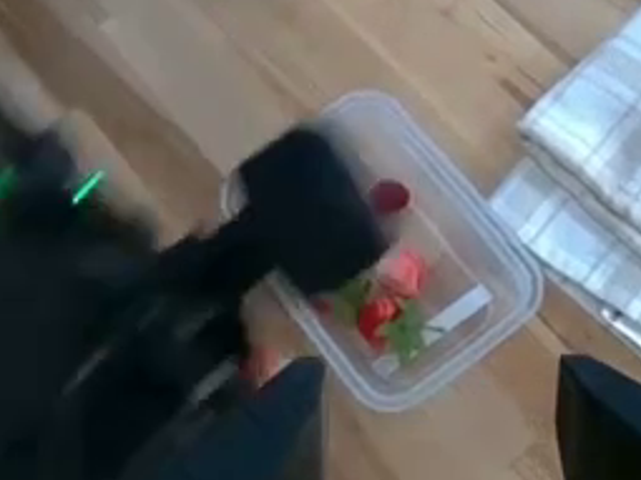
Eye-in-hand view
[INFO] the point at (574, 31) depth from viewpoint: 54.9 cm.
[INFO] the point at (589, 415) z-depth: 9.0 cm.
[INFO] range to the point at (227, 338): 27.1 cm.
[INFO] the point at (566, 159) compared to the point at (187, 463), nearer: The point at (187, 463).
